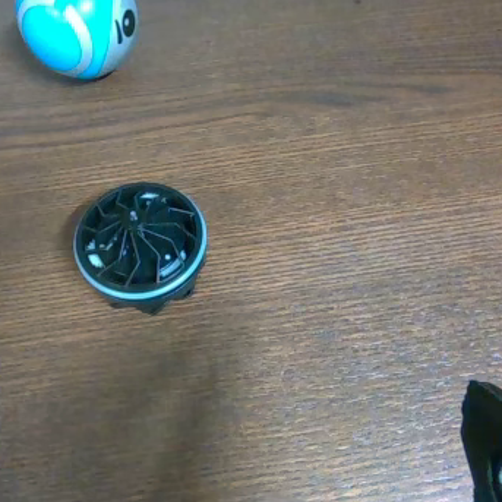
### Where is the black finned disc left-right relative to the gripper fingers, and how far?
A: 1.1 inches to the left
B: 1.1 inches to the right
A: 1.1 inches to the left

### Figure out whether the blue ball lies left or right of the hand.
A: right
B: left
B: left

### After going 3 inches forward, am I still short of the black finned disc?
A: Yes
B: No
A: Yes

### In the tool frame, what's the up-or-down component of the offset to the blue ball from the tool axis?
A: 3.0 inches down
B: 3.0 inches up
B: 3.0 inches up

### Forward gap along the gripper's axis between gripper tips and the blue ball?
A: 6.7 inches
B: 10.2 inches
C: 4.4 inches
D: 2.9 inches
A: 6.7 inches

